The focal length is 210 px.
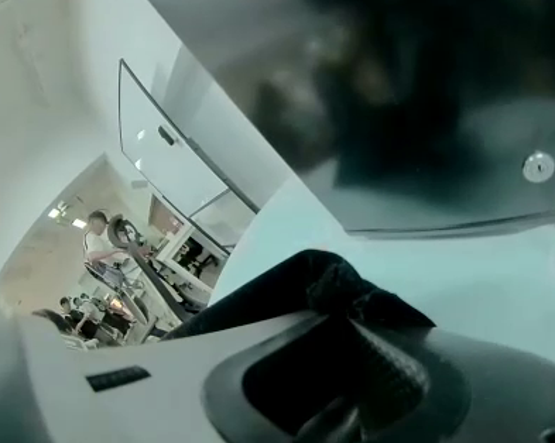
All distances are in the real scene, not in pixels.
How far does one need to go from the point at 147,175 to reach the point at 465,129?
221.8 centimetres

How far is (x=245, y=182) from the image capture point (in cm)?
163.0

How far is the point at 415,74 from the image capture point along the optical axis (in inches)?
3.11

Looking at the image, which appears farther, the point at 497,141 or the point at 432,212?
the point at 432,212

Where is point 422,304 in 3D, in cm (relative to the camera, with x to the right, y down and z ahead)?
(12.2, 7.7, 15.1)

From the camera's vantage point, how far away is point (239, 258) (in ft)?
1.872

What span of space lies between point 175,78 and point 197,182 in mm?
594

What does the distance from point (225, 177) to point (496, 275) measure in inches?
43.57

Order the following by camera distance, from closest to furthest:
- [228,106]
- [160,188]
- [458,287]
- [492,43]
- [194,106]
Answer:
[492,43] < [458,287] < [228,106] < [194,106] < [160,188]

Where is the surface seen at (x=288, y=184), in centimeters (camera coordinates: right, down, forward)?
(3.6, -12.7, 72.1)

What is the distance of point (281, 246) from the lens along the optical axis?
442 mm

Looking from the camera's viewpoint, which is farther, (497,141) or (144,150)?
(144,150)

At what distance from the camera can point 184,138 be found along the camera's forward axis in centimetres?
100.7

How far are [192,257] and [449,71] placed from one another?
3.536m

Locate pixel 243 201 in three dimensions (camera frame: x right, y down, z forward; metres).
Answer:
(-0.177, -0.104, 1.130)

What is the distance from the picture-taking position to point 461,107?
0.245ft

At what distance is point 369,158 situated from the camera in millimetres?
144

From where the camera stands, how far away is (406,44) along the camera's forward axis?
0.233 feet

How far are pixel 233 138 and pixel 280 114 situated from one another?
4.045 feet

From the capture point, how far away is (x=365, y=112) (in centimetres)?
11.7

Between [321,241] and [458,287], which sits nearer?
[458,287]

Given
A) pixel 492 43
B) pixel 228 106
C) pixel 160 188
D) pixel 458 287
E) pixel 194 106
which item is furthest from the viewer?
pixel 160 188
